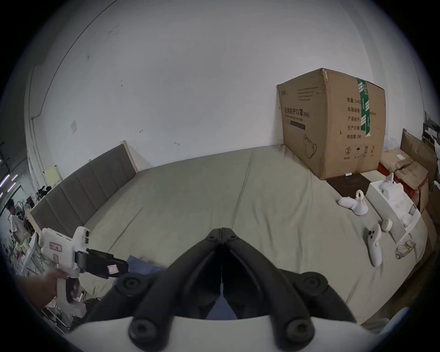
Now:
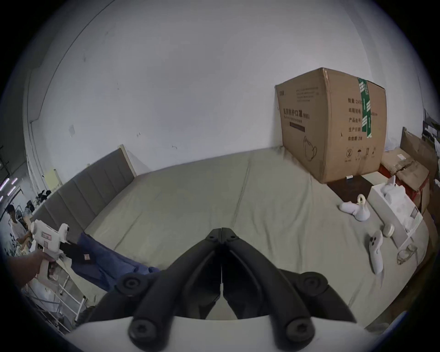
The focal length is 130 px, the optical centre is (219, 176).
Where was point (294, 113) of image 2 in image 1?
[294, 112]
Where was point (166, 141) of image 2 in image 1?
[168, 137]
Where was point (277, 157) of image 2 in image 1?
[278, 155]
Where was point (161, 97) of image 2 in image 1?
[164, 95]
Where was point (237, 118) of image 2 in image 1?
[238, 116]
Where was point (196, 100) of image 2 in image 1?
[199, 98]
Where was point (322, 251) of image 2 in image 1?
[321, 242]
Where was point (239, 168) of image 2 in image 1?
[240, 164]
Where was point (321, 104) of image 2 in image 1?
[320, 103]
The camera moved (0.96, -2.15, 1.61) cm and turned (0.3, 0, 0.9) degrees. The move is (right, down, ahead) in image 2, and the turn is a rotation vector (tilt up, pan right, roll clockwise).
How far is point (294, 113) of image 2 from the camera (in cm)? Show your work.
Same point in image 1: (294, 112)
Lens distortion: too large to triangulate
Depth ≈ 64.1 cm
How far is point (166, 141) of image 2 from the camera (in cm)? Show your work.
Same point in image 1: (168, 137)
Lens distortion: too large to triangulate
Depth ≈ 107.5 cm
